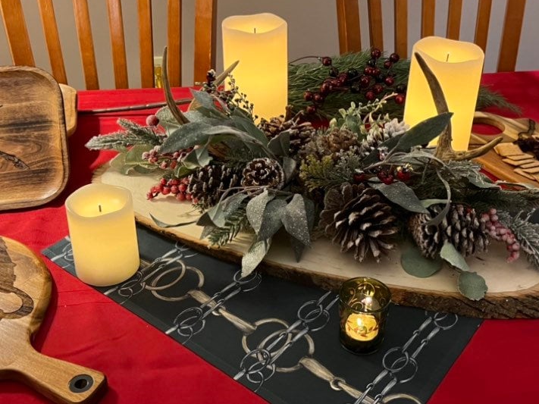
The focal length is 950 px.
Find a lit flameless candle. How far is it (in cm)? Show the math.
Pixel: (452, 82)
Edge pixels: (446, 39), (456, 150)
Apparent size = sqrt((456 - 446)^2 + (150 - 39)^2) = 111 px
Physical size ≈ 14.6 cm
Depth = focal length * physical size / apparent size = 950 * 14.6 / 111 = 125.0 cm
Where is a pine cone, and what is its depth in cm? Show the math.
Pixel: (449, 231)
Edge pixels: (409, 230), (485, 232)
Apparent size = sqrt((485 - 409)^2 + (232 - 230)^2) = 76 px
Physical size ≈ 8.8 cm
Depth = focal length * physical size / apparent size = 950 * 8.8 / 76 = 110.0 cm
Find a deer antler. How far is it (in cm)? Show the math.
Pixel: (446, 134)
Edge pixels: (415, 52), (468, 159)
Apparent size = sqrt((468 - 415)^2 + (159 - 52)^2) = 119 px
Physical size ≈ 14.1 cm
Depth = focal length * physical size / apparent size = 950 * 14.1 / 119 = 112.6 cm
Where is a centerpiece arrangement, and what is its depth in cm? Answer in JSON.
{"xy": [337, 182], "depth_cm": 113.9}
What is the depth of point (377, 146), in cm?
117.5
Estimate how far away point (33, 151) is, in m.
1.265
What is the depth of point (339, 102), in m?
1.453
